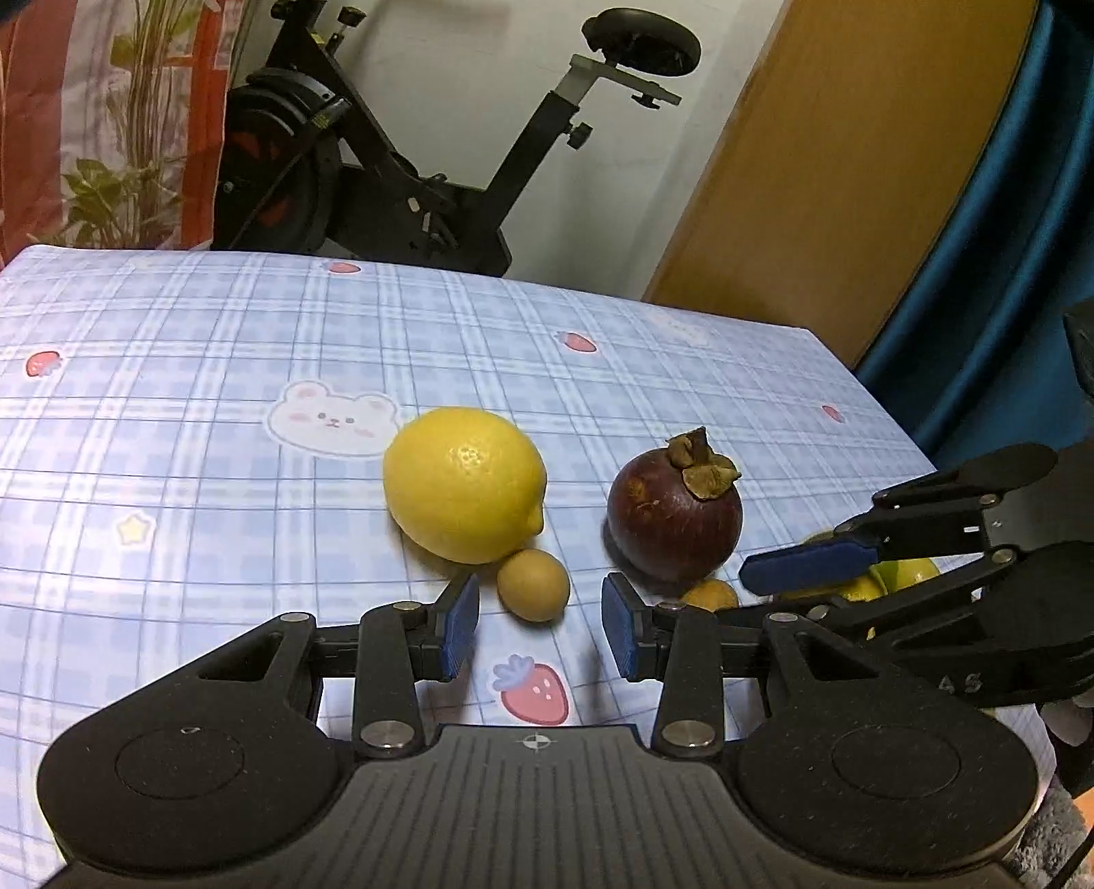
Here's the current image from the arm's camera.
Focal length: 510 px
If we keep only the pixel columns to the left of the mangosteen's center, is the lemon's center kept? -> Yes.
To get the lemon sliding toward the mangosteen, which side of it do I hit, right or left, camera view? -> Left.
